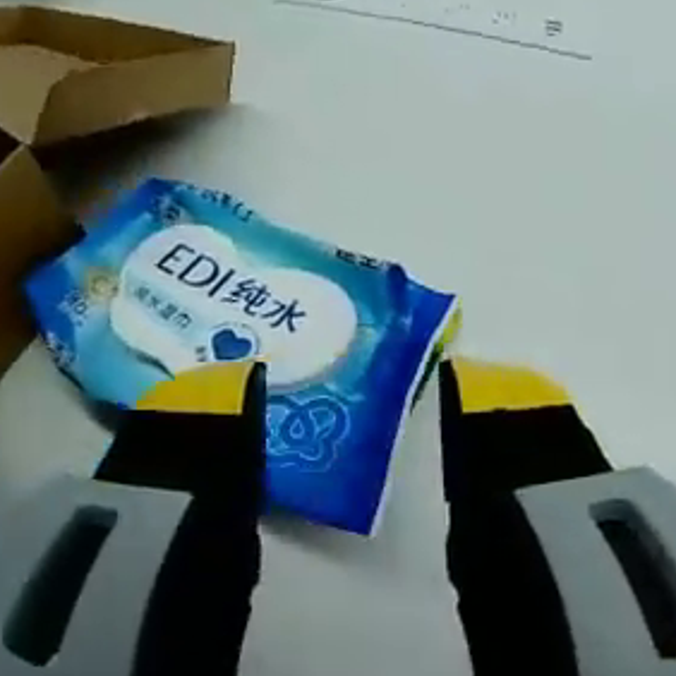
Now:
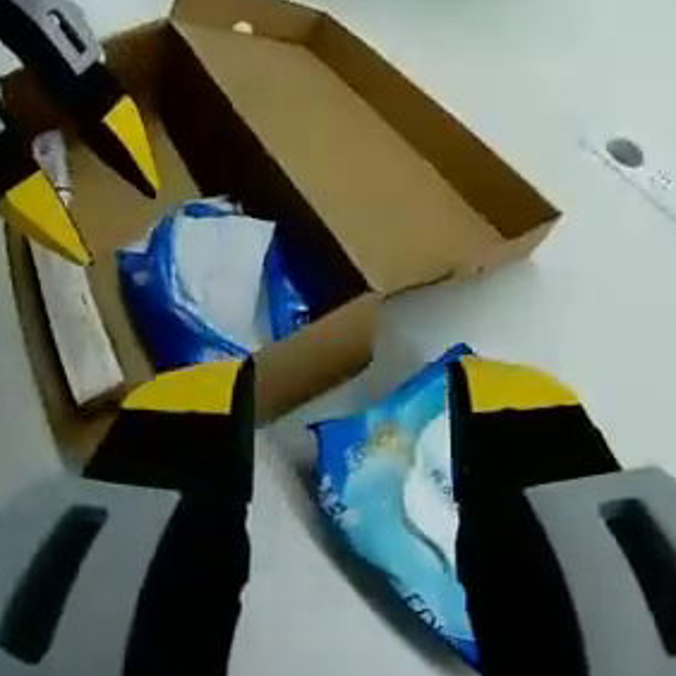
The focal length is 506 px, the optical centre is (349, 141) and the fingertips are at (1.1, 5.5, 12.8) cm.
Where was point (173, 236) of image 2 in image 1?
out of view
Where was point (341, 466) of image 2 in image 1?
[64, 321]
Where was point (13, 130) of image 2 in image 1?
out of view
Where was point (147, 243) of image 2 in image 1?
out of view
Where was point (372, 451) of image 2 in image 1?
[92, 300]
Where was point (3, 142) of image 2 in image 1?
out of view
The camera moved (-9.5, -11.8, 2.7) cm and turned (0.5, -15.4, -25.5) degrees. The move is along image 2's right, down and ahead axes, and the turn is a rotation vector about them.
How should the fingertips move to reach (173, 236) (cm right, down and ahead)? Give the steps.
Match in image 1: out of view, so can't triangulate
Depth ≈ 26.9 cm
Right of the camera ≈ -9.9 cm
Down from the camera ≈ 5.3 cm
Offset = (right, down, depth) - fingertips = (-9.9, 5.3, 26.9) - (1.1, 5.5, 12.8) = (-11.0, -0.2, 14.1) cm
Between the fingers? no
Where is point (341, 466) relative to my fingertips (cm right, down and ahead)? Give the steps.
Match in image 1: (64, 321)
Lens distortion: too large to triangulate
Depth ≈ 19.7 cm
Right of the camera ≈ -0.4 cm
Down from the camera ≈ 14.9 cm
Offset = (right, down, depth) - fingertips = (-0.4, 14.9, 19.7) - (1.1, 5.5, 12.8) = (-1.5, 9.4, 6.9) cm
Between the fingers? no
